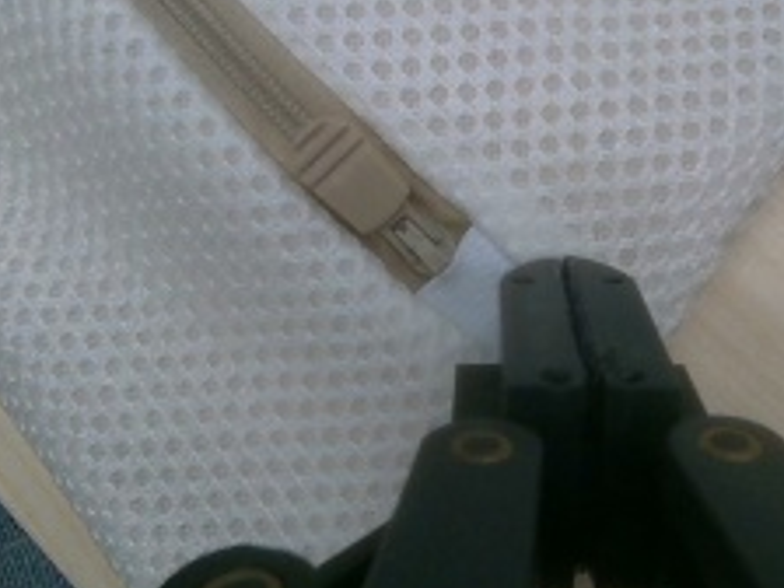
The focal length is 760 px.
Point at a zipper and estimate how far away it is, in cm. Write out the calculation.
Location: (320, 141)
Edge pixels: (204, 78), (261, 22)
Span in pixels = sqrt((261 - 204)^2 + (78 - 22)^2) = 80 px
True span ≈ 1.2 cm
Depth = focal length * true span / span in pixels = 760 * 1.2 / 80 = 11.4 cm
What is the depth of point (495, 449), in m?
0.068
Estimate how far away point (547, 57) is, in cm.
11.4
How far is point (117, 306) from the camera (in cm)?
11.7
